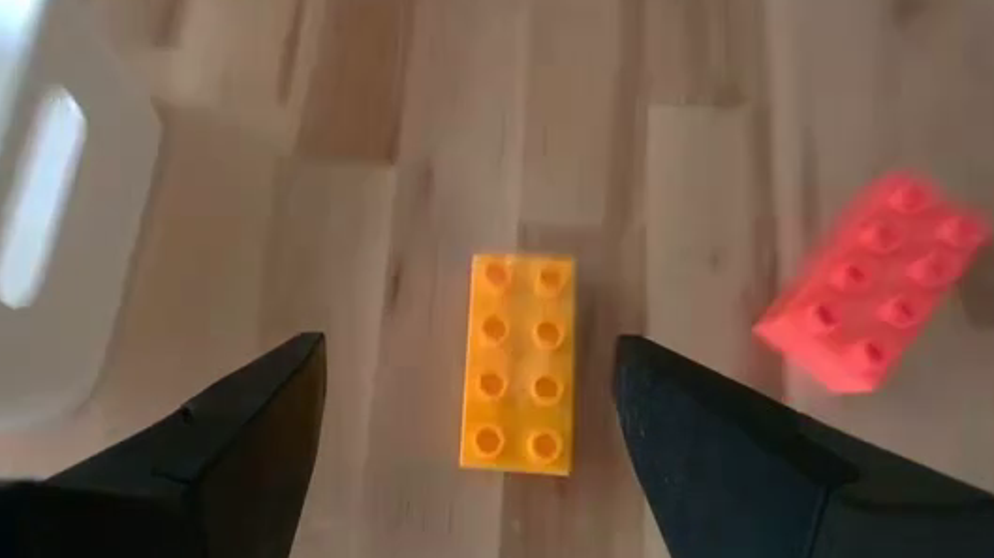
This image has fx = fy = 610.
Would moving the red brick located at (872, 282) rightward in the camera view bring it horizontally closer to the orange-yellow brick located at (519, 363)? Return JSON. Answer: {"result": "no"}
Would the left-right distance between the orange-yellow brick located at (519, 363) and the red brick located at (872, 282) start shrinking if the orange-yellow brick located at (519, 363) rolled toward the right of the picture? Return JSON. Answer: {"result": "yes"}
